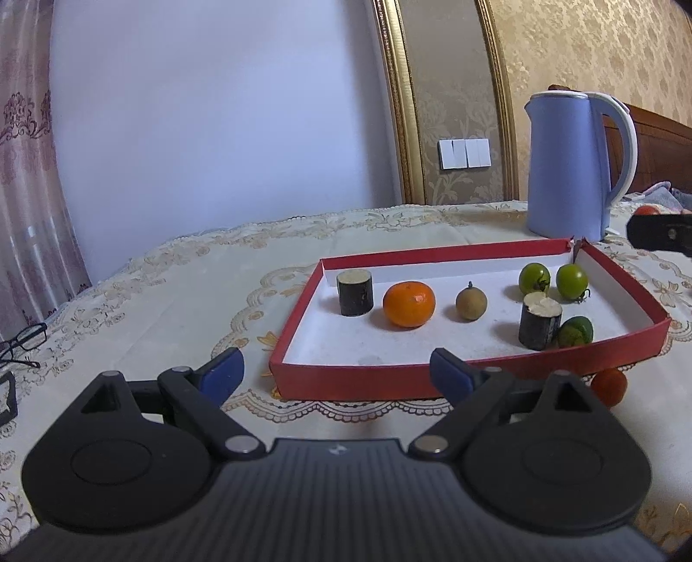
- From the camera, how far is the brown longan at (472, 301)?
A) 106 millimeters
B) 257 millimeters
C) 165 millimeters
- B) 257 millimeters
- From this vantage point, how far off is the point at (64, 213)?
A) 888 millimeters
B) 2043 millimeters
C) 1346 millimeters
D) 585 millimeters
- A) 888 millimeters
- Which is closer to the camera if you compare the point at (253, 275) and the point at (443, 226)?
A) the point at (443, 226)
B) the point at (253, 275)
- B) the point at (253, 275)
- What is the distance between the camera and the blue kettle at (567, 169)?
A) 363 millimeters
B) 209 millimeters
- A) 363 millimeters
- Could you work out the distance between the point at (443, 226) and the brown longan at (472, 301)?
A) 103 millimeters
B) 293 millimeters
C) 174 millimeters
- B) 293 millimeters
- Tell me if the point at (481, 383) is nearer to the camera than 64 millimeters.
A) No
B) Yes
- A) No
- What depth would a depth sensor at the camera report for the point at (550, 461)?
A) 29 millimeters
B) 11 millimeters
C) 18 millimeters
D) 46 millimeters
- D) 46 millimeters
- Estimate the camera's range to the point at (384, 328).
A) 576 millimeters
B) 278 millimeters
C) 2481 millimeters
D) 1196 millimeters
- B) 278 millimeters
